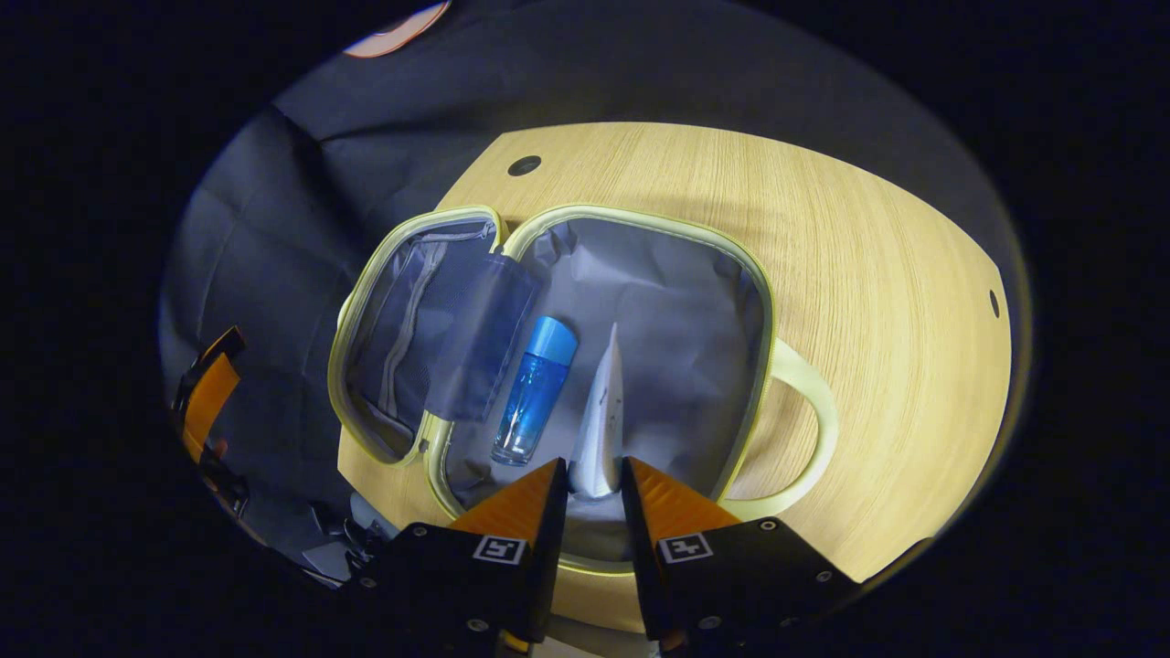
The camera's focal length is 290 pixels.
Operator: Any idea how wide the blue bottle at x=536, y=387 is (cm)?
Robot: Close to 3.7 cm.
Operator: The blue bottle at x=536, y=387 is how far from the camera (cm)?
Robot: Around 22.7 cm.
